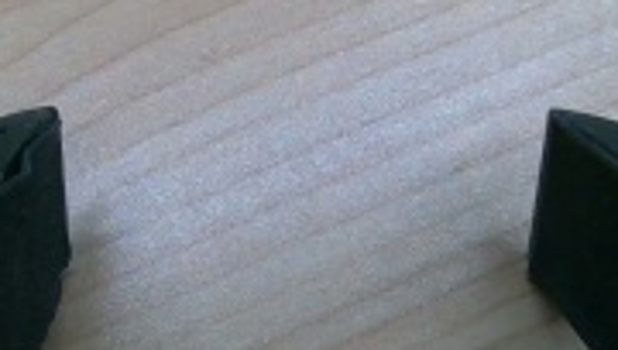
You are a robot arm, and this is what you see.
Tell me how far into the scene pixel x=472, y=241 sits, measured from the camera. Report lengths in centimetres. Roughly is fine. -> 11 centimetres
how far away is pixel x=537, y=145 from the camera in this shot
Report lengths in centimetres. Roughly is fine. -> 12 centimetres
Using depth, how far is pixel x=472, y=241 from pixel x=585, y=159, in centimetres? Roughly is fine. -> 3 centimetres
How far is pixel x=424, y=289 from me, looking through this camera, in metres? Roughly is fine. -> 0.11 metres
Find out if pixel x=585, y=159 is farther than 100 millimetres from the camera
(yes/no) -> no
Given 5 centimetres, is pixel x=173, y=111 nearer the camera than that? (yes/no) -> no
